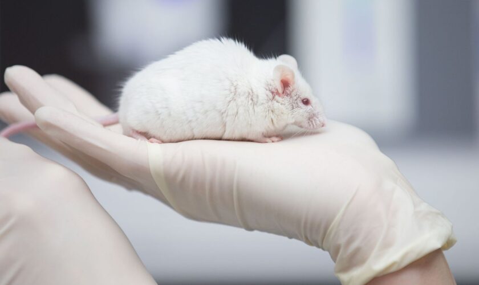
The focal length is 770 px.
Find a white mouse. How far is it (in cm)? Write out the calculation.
Location: (217, 96)
Edge pixels: (120, 99), (311, 94)
Size in pixels = sqrt((311 - 120)**2 + (99 - 94)**2) = 191 px
Actual size ~ 8.3 cm
Distance = focal length * actual size / size in pixels = 770 * 8.3 / 191 = 33.5 cm
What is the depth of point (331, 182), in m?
0.31
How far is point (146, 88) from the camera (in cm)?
33.1
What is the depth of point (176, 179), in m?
0.32
